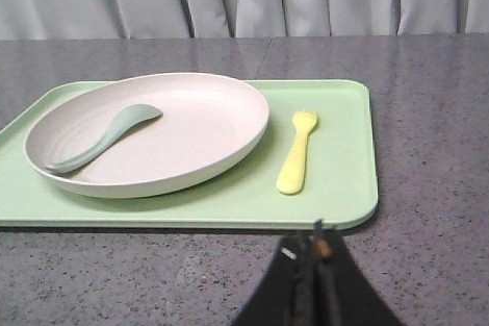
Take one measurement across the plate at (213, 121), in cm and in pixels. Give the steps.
Physical span ~ 21.5 cm
Edges: (27, 156), (268, 115)
Span in the image = sqrt((268 - 27)**2 + (156 - 115)**2) = 244 px
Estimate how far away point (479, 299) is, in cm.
32.2
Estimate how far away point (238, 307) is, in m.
0.325
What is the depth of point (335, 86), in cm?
60.1
